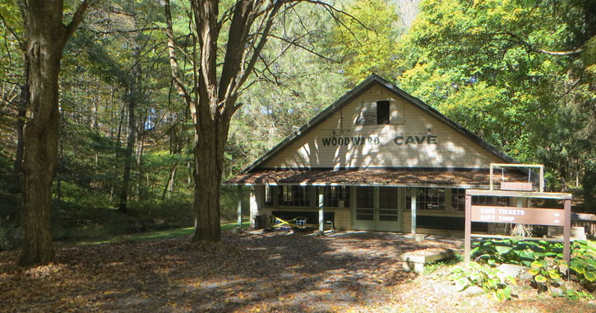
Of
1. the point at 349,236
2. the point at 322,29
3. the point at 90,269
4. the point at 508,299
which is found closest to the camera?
the point at 508,299

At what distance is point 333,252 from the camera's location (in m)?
11.7

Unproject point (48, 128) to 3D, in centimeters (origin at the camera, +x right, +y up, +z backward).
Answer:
(-513, 57, -829)

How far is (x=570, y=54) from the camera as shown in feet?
48.1

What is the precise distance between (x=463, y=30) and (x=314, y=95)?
10.2 meters

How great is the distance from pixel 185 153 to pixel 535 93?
69.0ft

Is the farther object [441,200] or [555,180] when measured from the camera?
[555,180]

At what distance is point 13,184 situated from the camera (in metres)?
15.9

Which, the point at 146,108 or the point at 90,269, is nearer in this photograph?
the point at 90,269

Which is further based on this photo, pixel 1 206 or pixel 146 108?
pixel 146 108

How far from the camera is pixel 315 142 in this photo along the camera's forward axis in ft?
57.2

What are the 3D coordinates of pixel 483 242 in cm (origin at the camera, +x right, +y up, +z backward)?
(410, -190, -892)

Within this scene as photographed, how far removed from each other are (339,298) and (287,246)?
6059 millimetres

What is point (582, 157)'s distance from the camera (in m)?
21.9

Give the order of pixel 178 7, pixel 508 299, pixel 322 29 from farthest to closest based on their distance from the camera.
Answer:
pixel 322 29 → pixel 178 7 → pixel 508 299

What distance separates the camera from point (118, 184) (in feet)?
74.4

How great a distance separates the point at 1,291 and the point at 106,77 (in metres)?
14.0

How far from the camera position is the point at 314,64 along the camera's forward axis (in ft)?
93.5

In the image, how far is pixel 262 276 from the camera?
8.47 meters

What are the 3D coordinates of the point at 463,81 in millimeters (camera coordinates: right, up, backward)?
(10541, 4746, -25766)

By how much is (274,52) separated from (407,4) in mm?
29586

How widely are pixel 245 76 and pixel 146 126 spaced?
79.9 feet

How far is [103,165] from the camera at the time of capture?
893 inches
